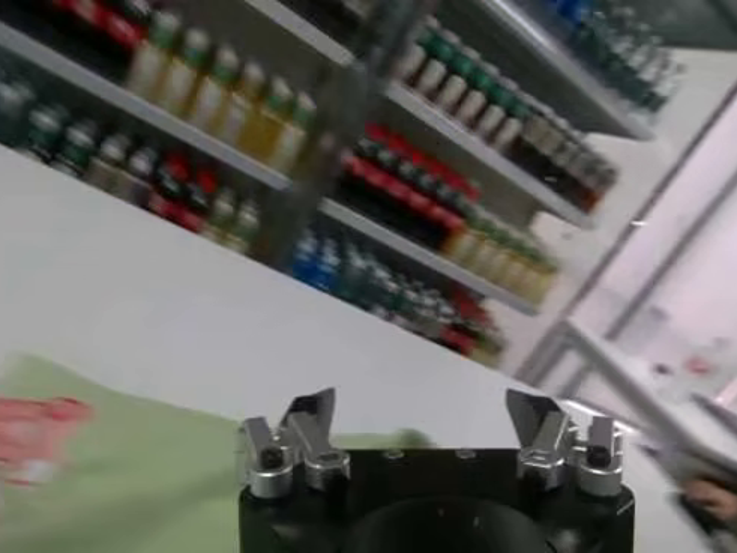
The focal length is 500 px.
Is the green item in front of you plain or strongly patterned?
The part in view looks mostly plain light green, with a pinkish-red shape at the left.
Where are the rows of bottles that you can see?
On the shelves
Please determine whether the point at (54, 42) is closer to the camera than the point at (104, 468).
No
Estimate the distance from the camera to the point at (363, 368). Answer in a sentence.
Looking through the camera, the point at (363, 368) is about 481 millimetres away.
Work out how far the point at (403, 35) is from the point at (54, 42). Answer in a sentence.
The distance separating the point at (403, 35) and the point at (54, 42) is roughly 786 millimetres.
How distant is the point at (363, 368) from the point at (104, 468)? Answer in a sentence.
The real-world distance between the point at (104, 468) and the point at (363, 368) is approximately 267 millimetres.
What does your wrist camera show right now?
A tilted, blurry view of a white surface with a green cloth-like item on it, shelves lined with bottles behind, and a black gripper at the bottom.
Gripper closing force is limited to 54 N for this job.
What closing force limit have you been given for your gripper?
My gripper closing force is limited to 54 N.
